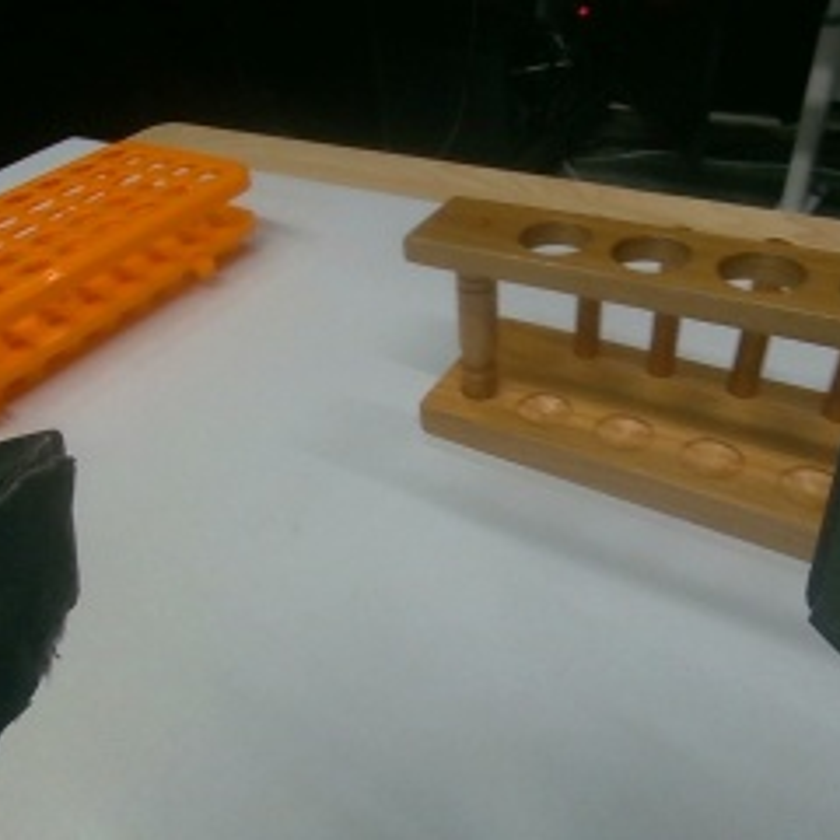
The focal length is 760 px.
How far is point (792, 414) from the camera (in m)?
0.261
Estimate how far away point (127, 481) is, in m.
0.306
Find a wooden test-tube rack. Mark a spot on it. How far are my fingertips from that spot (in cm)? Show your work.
Where the fingertips would meet: pixel (422, 463), depth: about 11.2 cm
Wooden test-tube rack: pixel (701, 439), depth: about 25.8 cm
Forward = object depth - fingertip depth = 25.8 - 11.2 = 14.6 cm
Right of the fingertips: about 10.7 cm
Down from the fingertips: about 0.1 cm
Straight-line distance = sqrt(forward^2 + right^2 + down^2) = sqrt(14.6^2 + 10.7^2 + 0.1^2) = 18.1 cm
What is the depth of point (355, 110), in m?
1.625
